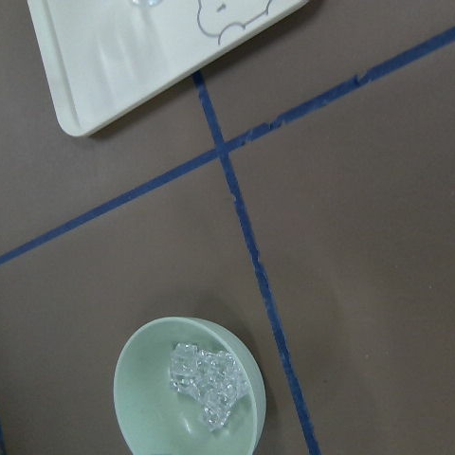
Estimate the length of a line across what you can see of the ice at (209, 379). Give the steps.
Real size: about 7.0 cm
Endpoints: (179, 344), (232, 406)
Size in pixels = sqrt((232 - 179)^2 + (406 - 344)^2) = 82 px
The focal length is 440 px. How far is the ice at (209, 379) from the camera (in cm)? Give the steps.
Depth = focal length * real size / size in pixels = 440 * 7.0 / 82 = 37.6 cm
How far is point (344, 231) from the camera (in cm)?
34.2
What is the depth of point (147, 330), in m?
0.357
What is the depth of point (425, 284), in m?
0.317
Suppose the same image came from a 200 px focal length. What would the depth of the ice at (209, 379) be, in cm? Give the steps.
Depth = focal length * real size / size in pixels = 200 * 7.0 / 82 = 17.1 cm
